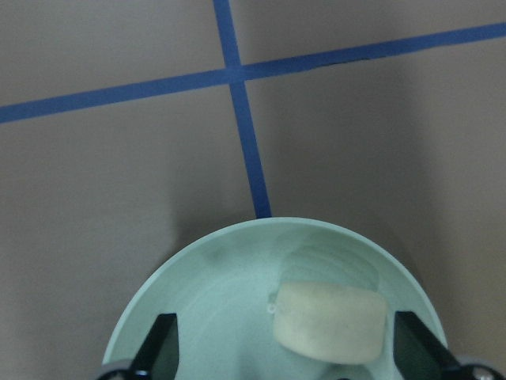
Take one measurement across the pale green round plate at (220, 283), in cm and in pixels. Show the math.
Real span ~ 16.7 cm
Opposite edges: (133, 298), (428, 298)
Span in the image = 428 - 133 = 295 px
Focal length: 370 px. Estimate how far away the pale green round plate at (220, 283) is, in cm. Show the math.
Depth = focal length * real span / span in the image = 370 * 16.7 / 295 = 20.9 cm
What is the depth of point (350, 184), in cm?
23.7
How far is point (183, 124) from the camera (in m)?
0.227
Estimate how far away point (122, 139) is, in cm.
22.3
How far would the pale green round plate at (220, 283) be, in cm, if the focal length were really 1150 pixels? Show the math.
Depth = focal length * real span / span in the image = 1150 * 16.7 / 295 = 65.1 cm
